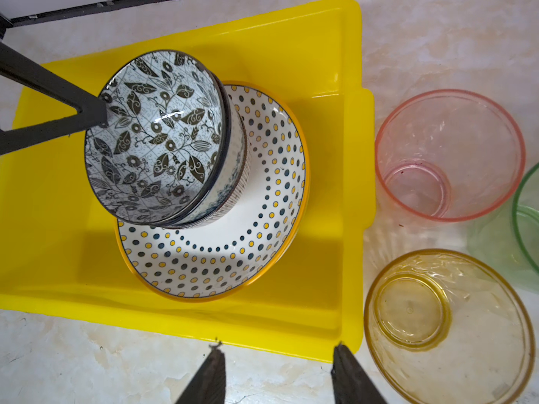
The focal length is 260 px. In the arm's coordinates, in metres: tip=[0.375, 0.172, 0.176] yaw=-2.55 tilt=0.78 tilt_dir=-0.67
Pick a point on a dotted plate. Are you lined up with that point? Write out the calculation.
Dotted plate: at (239, 251)
Going straight down, the gripper lands at: (306, 333)
Offset right in the image: about -0.072 m
Offset up in the image: about 0.057 m
Image right, in the arm's axes = (cos(yaw), sin(yaw)) = (cos(-2.55), sin(-2.55)) = (-0.830, -0.558)
Image up, in the arm's axes = (-sin(yaw), cos(yaw)) = (0.558, -0.830)
Move = offset right * image right + offset up * image up = -0.072 * (-0.830, -0.558) + 0.057 * (0.558, -0.830) = (0.092, -0.007) m
New position = tip + move = (0.375, 0.172) + (0.092, -0.007) = (0.467, 0.165) m
Length of the move = sqrt(0.092^2 + (-0.007)^2) = 0.092 m
Lined up (within 0.02 m)? 0.092 >= 0.02, so no
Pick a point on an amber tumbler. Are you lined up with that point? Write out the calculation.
Amber tumbler: at (450, 333)
Going straight down, the gripper lands at: (306, 333)
Offset right in the image: about 0.102 m
Offset up in the image: about -0.008 m
Image right, in the arm's axes = (cos(yaw), sin(yaw)) = (cos(-2.55), sin(-2.55)) = (-0.830, -0.558)
Image up, in the arm's axes = (-sin(yaw), cos(yaw)) = (0.558, -0.830)
Move = offset right * image right + offset up * image up = 0.102 * (-0.830, -0.558) + (-0.008) * (0.558, -0.830) = (-0.089, -0.050) m
New position = tip + move = (0.375, 0.172) + (-0.089, -0.050) = (0.286, 0.122) m
Length of the move = sqrt((-0.089)^2 + (-0.050)^2) = 0.102 m
Lined up (within 0.02 m)? 0.102 >= 0.02, so no
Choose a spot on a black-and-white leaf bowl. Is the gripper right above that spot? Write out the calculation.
Black-and-white leaf bowl: at (156, 132)
Going straight down, the gripper lands at: (306, 333)
Offset right in the image: about -0.123 m
Offset up in the image: about 0.147 m
Image right, in the arm's axes = (cos(yaw), sin(yaw)) = (cos(-2.55), sin(-2.55)) = (-0.830, -0.558)
Image up, in the arm's axes = (-sin(yaw), cos(yaw)) = (0.558, -0.830)
Move = offset right * image right + offset up * image up = -0.123 * (-0.830, -0.558) + 0.147 * (0.558, -0.830) = (0.184, -0.053) m
New position = tip + move = (0.375, 0.172) + (0.184, -0.053) = (0.559, 0.119) m
Length of the move = sqrt(0.184^2 + (-0.053)^2) = 0.191 m
Lined up (within 0.02 m)? 0.191 >= 0.02, so no
